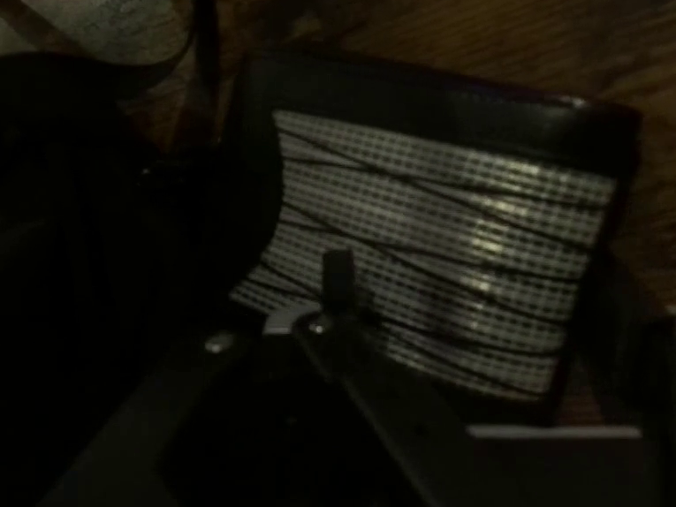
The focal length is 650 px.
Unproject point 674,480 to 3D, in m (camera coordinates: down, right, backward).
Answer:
(0.028, 0.042, -0.080)

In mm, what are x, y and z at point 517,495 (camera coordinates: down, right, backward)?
(27, 20, -74)

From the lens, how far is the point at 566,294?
0.146 meters

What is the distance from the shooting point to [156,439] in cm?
9.2

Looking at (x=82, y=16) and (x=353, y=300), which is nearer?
(x=353, y=300)

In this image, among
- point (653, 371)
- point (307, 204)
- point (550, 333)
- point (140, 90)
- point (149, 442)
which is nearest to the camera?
point (149, 442)

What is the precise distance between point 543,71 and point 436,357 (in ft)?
0.261

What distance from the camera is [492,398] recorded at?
15.3 centimetres

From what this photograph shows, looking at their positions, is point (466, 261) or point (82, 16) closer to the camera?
point (466, 261)

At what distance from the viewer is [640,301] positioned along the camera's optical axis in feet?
0.450

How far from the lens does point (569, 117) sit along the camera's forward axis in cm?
13.9

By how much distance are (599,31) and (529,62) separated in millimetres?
19

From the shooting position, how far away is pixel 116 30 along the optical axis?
265 millimetres

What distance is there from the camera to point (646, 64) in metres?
0.154

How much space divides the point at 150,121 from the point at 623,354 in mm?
198

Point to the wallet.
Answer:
(435, 210)

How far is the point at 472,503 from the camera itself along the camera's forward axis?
0.073m
